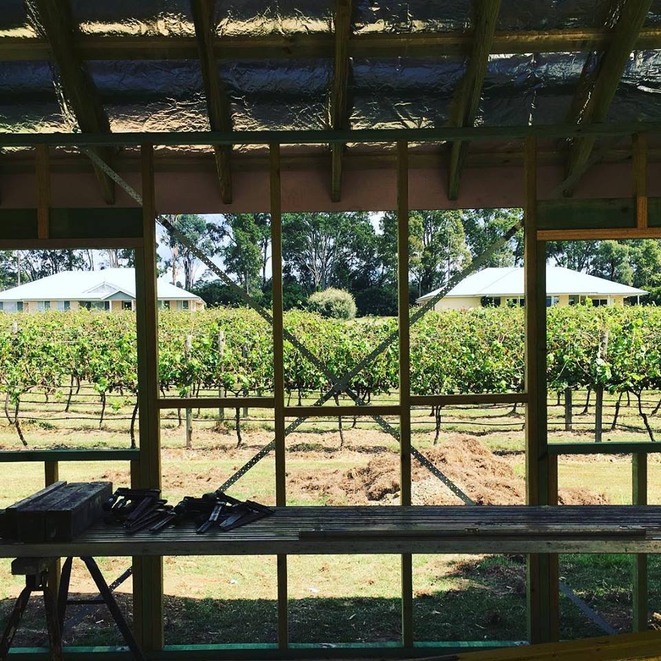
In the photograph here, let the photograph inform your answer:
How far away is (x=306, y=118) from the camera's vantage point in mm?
3736

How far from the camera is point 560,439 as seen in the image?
28.7 feet

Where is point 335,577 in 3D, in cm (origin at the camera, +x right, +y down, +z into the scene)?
(4, 210, 560)

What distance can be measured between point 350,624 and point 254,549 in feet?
7.57

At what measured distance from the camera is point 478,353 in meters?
8.41

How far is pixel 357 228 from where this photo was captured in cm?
813

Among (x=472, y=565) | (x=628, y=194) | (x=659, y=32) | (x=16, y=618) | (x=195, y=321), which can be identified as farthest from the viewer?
(x=195, y=321)

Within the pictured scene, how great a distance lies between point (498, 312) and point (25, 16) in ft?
21.8

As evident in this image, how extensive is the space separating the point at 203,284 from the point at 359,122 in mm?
4806

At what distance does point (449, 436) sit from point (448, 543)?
21.3 ft

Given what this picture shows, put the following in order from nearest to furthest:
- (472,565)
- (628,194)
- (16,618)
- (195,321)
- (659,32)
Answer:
(16,618) < (659,32) < (628,194) < (472,565) < (195,321)

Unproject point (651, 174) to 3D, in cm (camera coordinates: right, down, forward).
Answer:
(214, -104, 438)

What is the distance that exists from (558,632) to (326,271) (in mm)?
4812

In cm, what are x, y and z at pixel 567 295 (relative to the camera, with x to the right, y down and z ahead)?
(236, -35, 657)

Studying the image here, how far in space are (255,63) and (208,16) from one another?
381 mm

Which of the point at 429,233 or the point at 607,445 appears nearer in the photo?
the point at 607,445

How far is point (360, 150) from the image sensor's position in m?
4.17

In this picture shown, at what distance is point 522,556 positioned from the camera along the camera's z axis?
19.6ft

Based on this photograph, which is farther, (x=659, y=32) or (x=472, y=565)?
(x=472, y=565)

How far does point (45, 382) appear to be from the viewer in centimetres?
893

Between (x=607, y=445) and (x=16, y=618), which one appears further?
(x=607, y=445)

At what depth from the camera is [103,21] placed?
126 inches

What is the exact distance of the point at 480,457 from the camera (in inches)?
340
